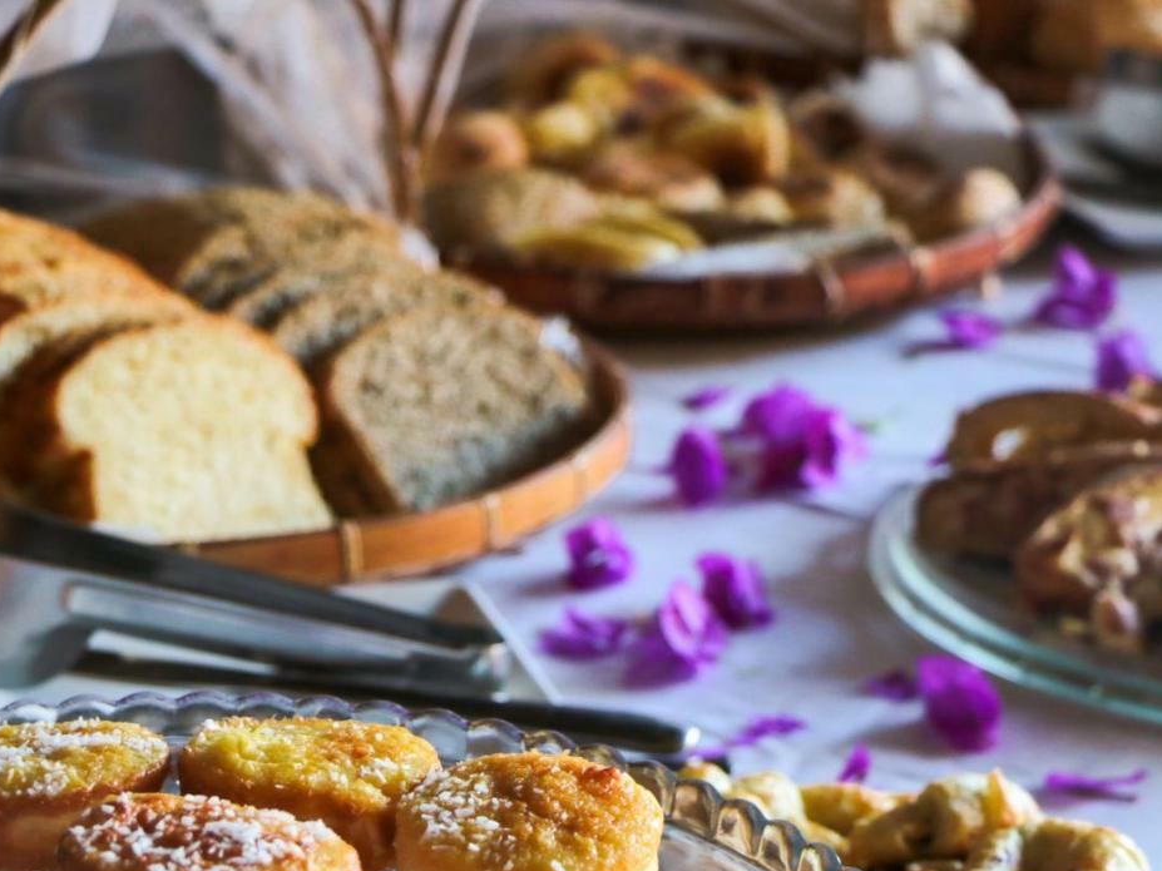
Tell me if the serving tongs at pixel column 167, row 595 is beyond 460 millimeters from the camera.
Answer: yes
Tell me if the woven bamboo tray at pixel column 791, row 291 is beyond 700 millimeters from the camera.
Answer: yes
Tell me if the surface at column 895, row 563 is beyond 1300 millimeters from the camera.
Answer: no
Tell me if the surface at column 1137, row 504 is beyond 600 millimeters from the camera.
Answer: yes
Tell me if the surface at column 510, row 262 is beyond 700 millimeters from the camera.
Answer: yes
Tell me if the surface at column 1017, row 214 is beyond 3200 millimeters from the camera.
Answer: no
